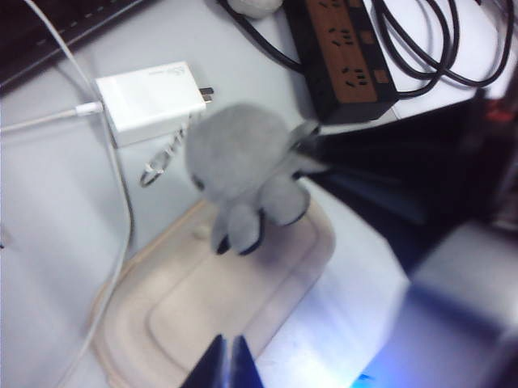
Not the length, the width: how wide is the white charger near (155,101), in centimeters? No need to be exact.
7 cm

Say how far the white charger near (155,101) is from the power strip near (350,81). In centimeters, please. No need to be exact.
17 cm

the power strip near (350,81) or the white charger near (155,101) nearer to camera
The white charger

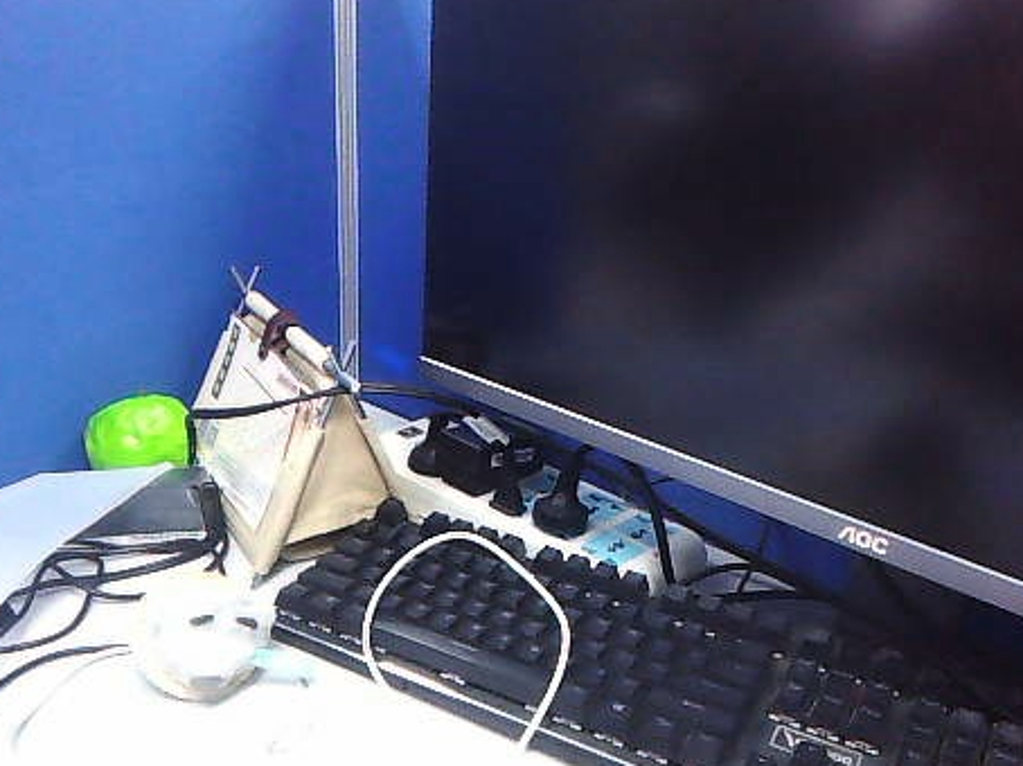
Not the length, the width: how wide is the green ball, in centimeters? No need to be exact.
5 cm

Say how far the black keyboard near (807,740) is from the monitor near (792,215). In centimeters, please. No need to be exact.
26 cm

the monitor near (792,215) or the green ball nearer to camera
The monitor

